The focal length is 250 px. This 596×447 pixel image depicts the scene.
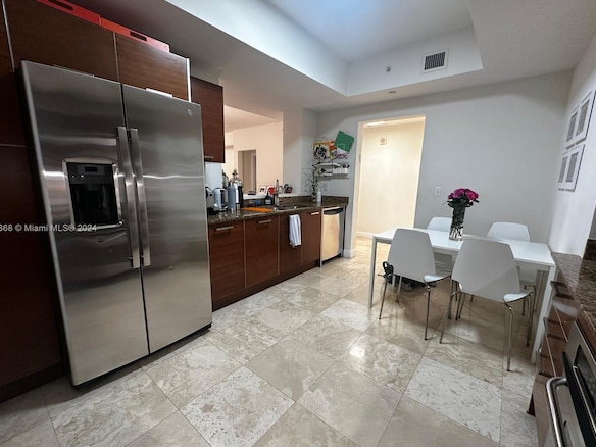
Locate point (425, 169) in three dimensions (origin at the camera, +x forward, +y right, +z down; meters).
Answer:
(3.26, 1.63, -0.68)

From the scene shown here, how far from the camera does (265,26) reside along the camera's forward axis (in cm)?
213

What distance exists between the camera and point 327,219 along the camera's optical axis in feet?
11.8

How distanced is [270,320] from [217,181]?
5.18 ft

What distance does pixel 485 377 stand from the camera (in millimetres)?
1604

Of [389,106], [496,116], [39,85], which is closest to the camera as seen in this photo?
[39,85]

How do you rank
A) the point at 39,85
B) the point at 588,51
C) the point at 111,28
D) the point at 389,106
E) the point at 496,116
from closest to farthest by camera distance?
the point at 39,85 < the point at 111,28 < the point at 588,51 < the point at 496,116 < the point at 389,106

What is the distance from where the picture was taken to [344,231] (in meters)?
4.07

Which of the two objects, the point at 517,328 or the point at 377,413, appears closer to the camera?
the point at 377,413

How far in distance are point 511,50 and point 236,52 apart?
2.25 meters

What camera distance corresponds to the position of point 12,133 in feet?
4.11

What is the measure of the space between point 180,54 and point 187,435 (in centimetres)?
277

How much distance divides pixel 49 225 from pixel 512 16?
2980mm

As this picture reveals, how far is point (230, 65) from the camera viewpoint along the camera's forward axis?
2.39 meters

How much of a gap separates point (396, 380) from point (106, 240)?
1934 mm

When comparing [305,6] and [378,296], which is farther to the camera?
[378,296]

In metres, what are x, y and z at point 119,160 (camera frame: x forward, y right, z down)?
(1.41, -1.02, -0.36)

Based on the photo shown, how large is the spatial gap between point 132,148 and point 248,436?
5.45ft

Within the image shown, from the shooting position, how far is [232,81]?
276 centimetres

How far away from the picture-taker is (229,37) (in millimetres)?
1889

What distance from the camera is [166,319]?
1711mm

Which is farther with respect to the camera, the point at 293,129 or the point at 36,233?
the point at 293,129

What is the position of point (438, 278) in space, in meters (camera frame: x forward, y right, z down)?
(2.00, 1.11, 0.44)
